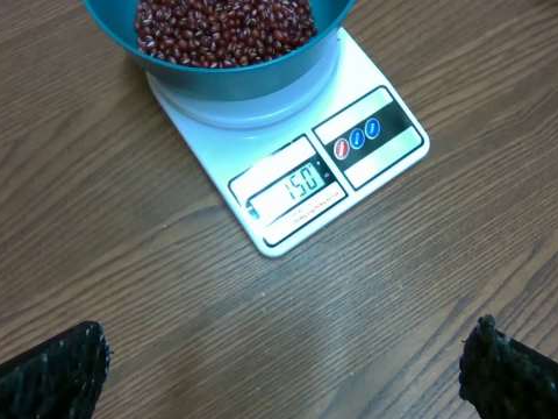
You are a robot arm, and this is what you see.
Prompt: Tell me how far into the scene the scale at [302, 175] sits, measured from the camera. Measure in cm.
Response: 26.9 centimetres

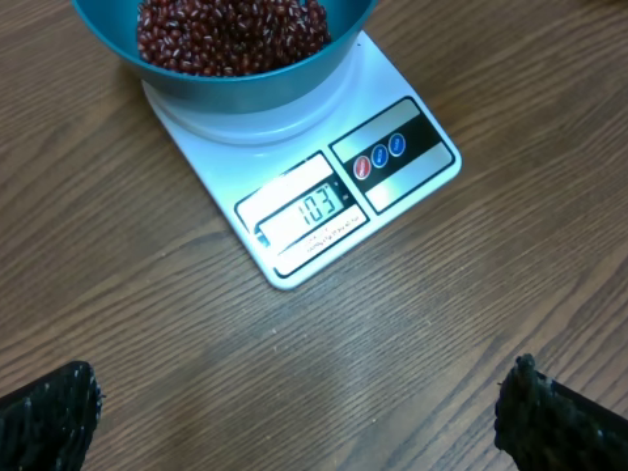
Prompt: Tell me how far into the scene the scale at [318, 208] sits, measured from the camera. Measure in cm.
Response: 26.8 centimetres

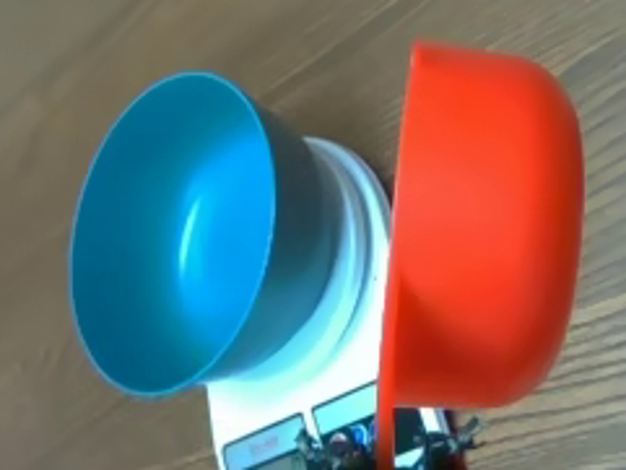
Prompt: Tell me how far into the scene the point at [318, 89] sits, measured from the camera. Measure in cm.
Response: 53.3 centimetres

